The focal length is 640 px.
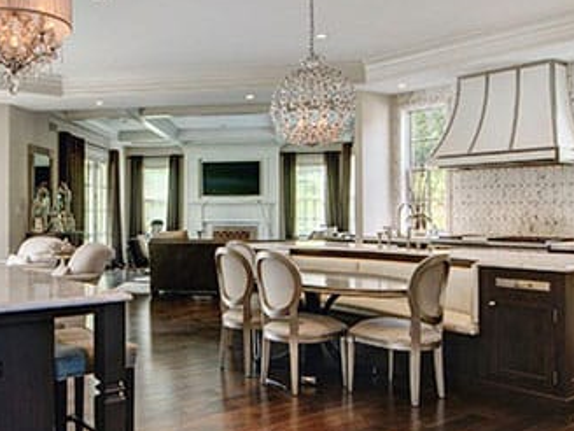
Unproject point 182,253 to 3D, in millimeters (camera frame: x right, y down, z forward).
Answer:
(-1573, 548, 9226)

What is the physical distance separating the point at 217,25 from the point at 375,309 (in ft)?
9.85

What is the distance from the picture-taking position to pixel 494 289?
4607mm

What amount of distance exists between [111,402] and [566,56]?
20.1 ft

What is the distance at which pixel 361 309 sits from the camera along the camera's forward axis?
207 inches

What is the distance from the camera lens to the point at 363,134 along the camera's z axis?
8290 mm

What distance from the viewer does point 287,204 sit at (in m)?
14.6

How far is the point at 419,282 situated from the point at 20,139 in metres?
6.28

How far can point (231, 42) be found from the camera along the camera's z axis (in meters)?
6.71

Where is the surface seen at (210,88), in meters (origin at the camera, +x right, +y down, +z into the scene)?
(-1.02, -1.61, 8.07)

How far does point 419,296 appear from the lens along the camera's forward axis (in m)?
4.25

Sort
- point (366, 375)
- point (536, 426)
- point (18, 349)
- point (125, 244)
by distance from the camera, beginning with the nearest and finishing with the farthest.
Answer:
point (18, 349), point (536, 426), point (366, 375), point (125, 244)

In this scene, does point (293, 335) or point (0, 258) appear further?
point (0, 258)

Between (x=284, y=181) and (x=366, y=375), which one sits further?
(x=284, y=181)

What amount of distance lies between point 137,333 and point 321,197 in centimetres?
857

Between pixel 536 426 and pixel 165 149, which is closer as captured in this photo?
pixel 536 426

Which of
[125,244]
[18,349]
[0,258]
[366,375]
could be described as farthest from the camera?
[125,244]

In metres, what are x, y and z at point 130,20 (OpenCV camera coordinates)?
(-1.46, -1.80, 5.71)

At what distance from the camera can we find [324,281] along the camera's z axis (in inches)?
192

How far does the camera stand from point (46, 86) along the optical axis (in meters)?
7.64

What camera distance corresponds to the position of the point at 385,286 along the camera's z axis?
4671 mm

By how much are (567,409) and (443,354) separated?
806 millimetres

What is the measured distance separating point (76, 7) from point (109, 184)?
9.00 metres
